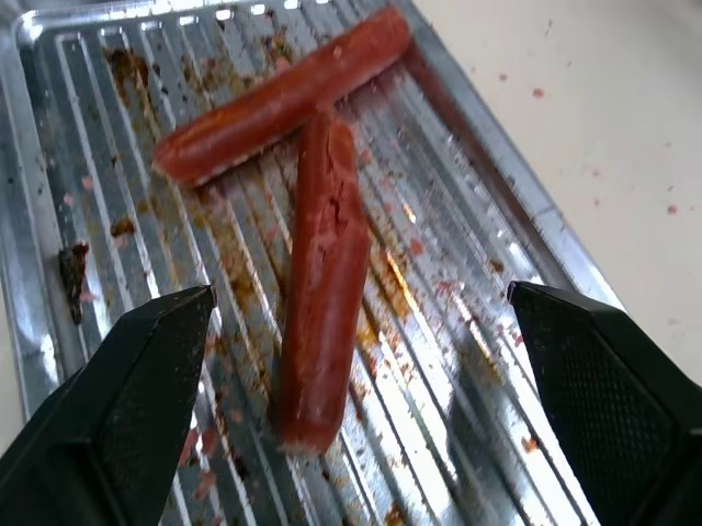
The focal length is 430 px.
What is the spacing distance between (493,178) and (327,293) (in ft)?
0.246

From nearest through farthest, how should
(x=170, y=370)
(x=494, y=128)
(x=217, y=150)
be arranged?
(x=170, y=370), (x=217, y=150), (x=494, y=128)

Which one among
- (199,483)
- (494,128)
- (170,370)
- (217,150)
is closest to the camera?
(170,370)

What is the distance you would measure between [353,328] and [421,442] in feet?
0.118

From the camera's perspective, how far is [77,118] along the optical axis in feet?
0.440

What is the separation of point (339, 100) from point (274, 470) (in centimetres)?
12.1

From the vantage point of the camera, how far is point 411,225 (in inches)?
5.38

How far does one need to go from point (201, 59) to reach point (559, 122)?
0.136 metres

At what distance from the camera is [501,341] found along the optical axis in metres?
0.127

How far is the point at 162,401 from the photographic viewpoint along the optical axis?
71 mm

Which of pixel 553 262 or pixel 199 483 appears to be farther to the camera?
pixel 553 262

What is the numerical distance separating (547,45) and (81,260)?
0.197 metres

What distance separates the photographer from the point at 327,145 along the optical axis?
0.425ft

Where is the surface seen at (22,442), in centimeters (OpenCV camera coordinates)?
(-4.1, 2.3, 5.4)

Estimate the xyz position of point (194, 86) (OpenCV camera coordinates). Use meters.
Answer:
(-0.052, -0.061, 0.148)

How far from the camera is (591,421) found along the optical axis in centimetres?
7.0

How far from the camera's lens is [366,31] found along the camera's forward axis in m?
0.147

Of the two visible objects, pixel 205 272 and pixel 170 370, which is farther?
pixel 205 272

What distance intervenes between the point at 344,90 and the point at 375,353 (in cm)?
8.8

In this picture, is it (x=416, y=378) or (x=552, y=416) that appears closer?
(x=552, y=416)

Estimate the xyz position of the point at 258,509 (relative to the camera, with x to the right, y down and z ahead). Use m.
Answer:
(-0.021, 0.059, 0.102)

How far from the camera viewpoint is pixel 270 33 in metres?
0.161

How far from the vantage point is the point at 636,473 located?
0.060 metres
